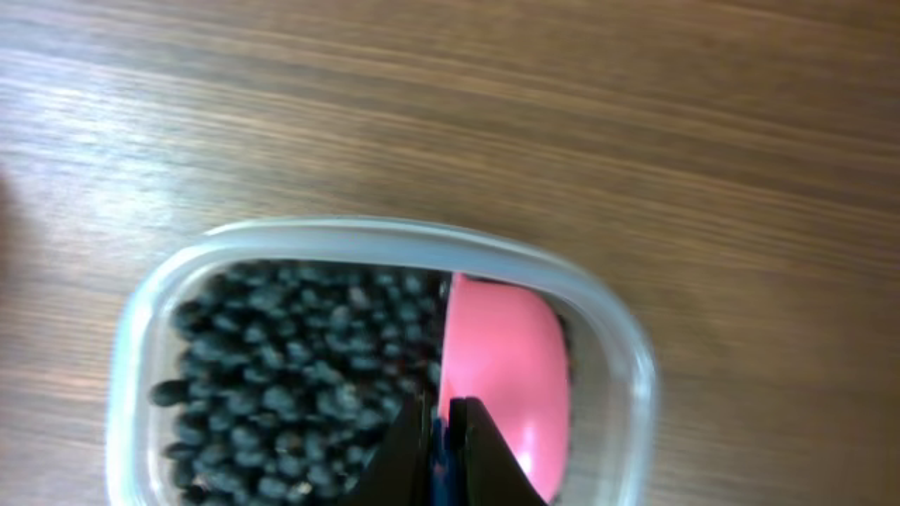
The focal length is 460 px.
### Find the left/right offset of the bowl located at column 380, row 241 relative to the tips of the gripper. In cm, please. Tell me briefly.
Should be 1.9 cm to the left.

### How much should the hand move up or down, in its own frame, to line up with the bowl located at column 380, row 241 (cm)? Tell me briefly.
Jog 1.8 cm up.

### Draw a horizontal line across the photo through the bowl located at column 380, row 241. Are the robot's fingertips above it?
No.

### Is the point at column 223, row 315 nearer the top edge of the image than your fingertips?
Yes.

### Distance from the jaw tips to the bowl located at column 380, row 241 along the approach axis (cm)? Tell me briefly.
About 5.2 cm.

